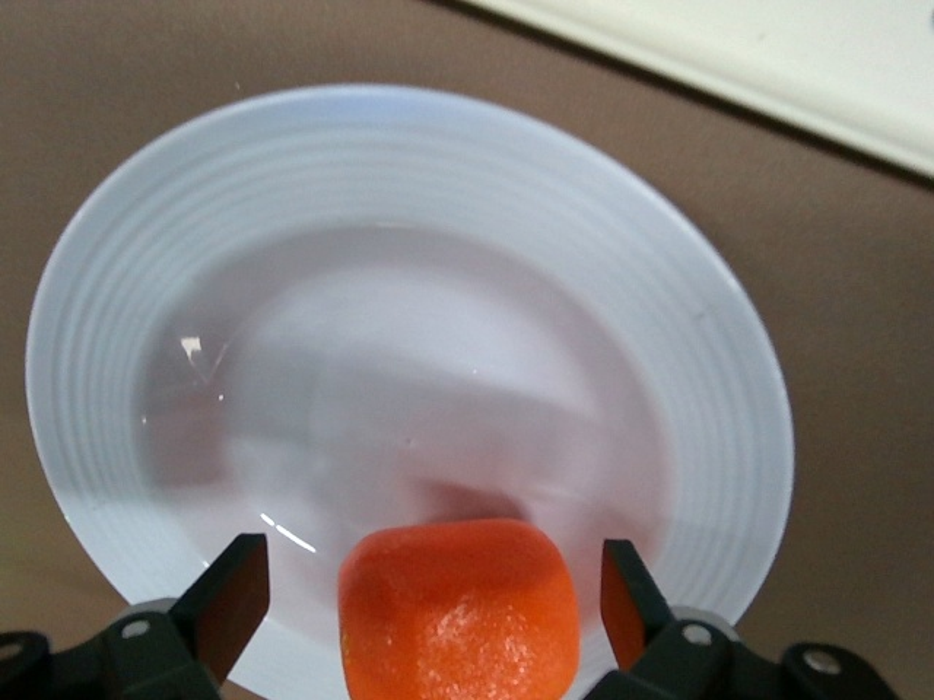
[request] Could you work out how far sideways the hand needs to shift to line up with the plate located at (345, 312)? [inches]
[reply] Roughly 1.0 inches left for the plate located at (345, 312).
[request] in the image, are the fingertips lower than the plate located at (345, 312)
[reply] Yes.
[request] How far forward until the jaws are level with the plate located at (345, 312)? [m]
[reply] Approx. 0.005 meters.
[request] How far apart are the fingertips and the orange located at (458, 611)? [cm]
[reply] 2.3 centimeters from the fingertips.
